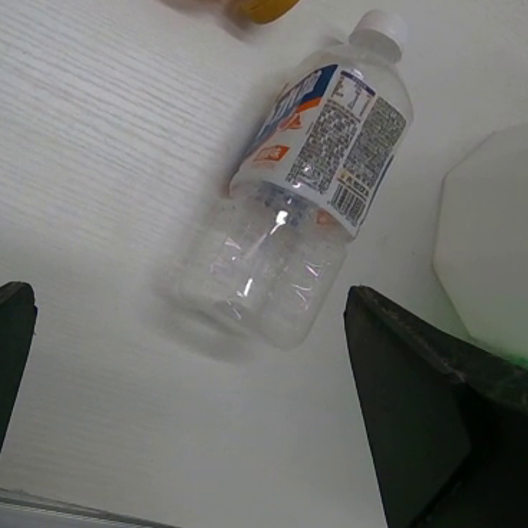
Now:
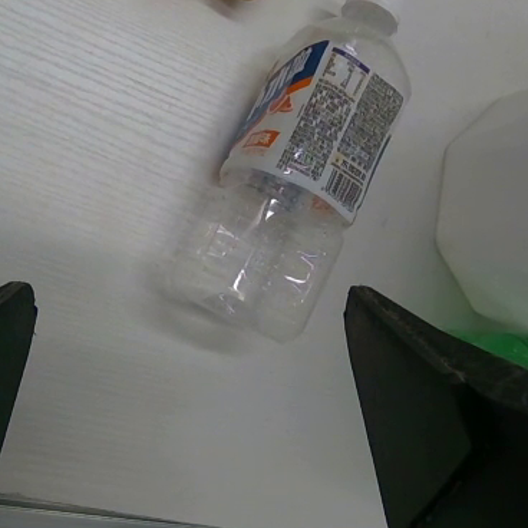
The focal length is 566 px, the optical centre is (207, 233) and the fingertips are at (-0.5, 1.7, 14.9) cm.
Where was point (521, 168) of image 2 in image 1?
[517, 195]
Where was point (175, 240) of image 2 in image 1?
[184, 248]
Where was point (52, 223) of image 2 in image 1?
[68, 227]
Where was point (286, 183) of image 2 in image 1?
[294, 196]
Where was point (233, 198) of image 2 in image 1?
[242, 209]
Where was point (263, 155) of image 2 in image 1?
[272, 169]
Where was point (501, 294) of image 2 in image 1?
[496, 317]
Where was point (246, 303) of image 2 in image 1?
[251, 310]
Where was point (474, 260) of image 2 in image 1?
[470, 283]
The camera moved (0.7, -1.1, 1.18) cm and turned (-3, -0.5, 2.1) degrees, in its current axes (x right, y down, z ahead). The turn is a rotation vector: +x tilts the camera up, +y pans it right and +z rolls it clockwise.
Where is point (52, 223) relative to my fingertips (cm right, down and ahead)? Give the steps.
Same point in image 1: (68, 227)
Lens distortion: small
With the camera's turn undone = (68, 227) rotated by (3, 0.5, -2.1) degrees = (72, 202)
Disparity in y = 202 - 223 = -21 px
Pixels from centre = 202 - 233 = -31 px
Depth = (focal length * move down - pixels from centre * move ahead) / disparity = (566 * (-1.1) - (-31) * 1.18) / (-21) = (-622.6 - (-36.58)) / (-21) = -586.02 / (-21) = 27.9 cm
Right of the camera = (x - centre x) * depth / focal length = (52 - 207) * 27.9 / 566 = -7.6 cm
Down from the camera = (y - centre y) * depth / focal length = (223 - 233) * 27.9 / 566 = -0.5 cm
From the fingertips = (right, down, depth) - fingertips = (-7.6, -0.5, 27.9) - (-0.5, 1.7, 14.9) = (-7.1, -2.2, 13.0) cm
Would closing now pinch that exact spot? no
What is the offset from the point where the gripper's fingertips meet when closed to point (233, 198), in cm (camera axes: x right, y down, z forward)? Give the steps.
Same point in image 1: (242, 209)
Lens distortion: small
With the camera's turn undone = (242, 209) rotated by (3, 0.5, -2.1) degrees = (246, 178)
Disparity in y = 178 - 198 = -20 px
Pixels from centre = 178 - 233 = -55 px
Depth = (focal length * move down - pixels from centre * move ahead) / disparity = (566 * (-1.1) - (-55) * 1.18) / (-20) = (-622.6 - (-64.9)) / (-20) = -557.7 / (-20) = 27.9 cm
Right of the camera = (x - centre x) * depth / focal length = (233 - 207) * 27.9 / 566 = 1.3 cm
Down from the camera = (y - centre y) * depth / focal length = (198 - 233) * 27.9 / 566 = -1.7 cm
From the fingertips = (right, down, depth) - fingertips = (1.3, -1.7, 27.9) - (-0.5, 1.7, 14.9) = (1.8, -3.4, 13.0) cm
Would closing now pinch that exact spot? no
